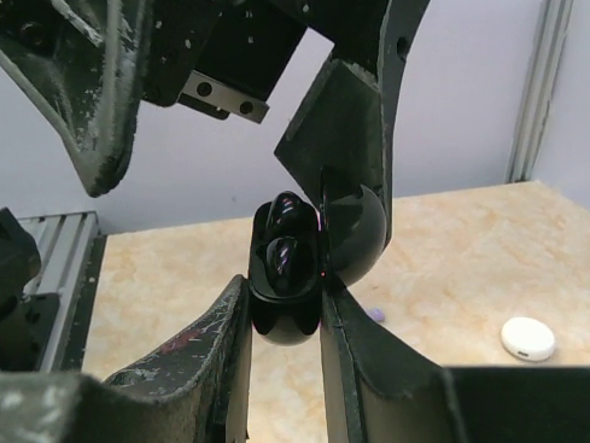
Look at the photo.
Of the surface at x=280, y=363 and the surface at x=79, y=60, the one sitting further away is the surface at x=280, y=363.
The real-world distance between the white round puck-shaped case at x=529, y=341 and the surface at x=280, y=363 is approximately 0.237 m.
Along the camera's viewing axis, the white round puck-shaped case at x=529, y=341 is 0.442 m out.
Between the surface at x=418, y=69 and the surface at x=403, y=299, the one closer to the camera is the surface at x=403, y=299.
